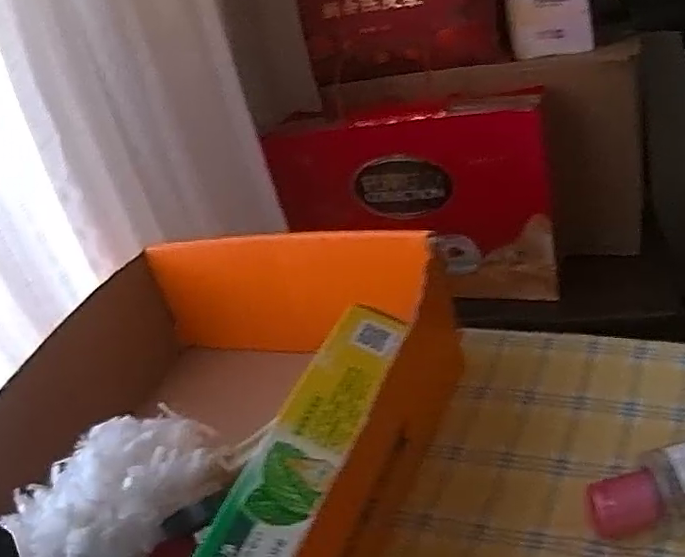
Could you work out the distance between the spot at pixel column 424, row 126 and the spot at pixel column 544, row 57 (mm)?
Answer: Close to 176 mm.
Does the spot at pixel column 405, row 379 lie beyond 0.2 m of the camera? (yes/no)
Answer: Yes
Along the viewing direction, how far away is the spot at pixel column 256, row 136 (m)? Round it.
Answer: The camera is 0.61 m from the spot at pixel column 256, row 136.
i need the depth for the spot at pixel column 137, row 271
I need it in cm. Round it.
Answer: Approximately 45 cm.
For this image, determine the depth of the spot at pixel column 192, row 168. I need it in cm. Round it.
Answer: It's 59 cm away.
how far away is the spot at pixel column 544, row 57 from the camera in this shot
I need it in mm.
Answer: Somewhere near 661 mm.
